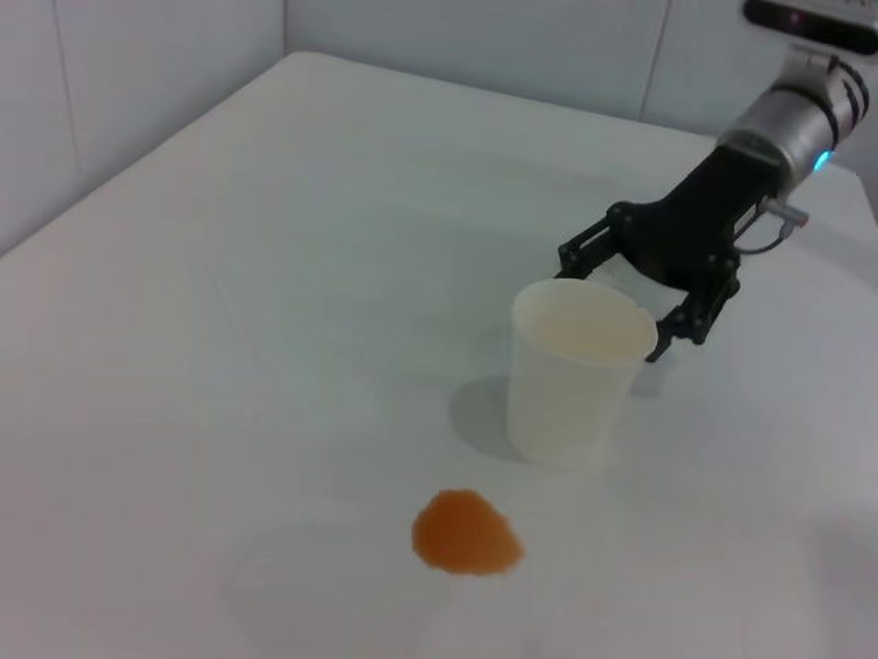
the blot seen at x=461, y=536 est. width (cm): 5
the white cup seen at x=583, y=339 est. width (cm): 6
the white cup seen at x=583, y=339 length estimate (cm): 10
3D distance between the blot seen at x=461, y=536 and the white cup seen at x=583, y=339 (cm): 12
the blot seen at x=461, y=536 z distance from camera (cm): 40
